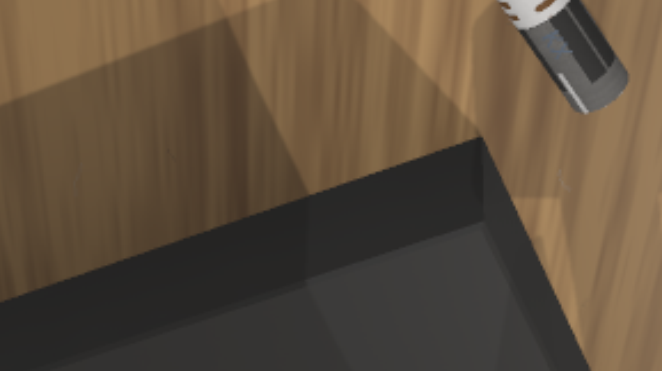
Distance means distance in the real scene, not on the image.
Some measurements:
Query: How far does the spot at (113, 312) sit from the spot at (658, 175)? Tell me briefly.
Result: Approximately 9.6 cm.
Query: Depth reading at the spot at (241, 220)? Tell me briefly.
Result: Roughly 19.8 cm.
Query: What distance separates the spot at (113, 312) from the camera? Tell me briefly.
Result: Somewhere near 19.3 cm.
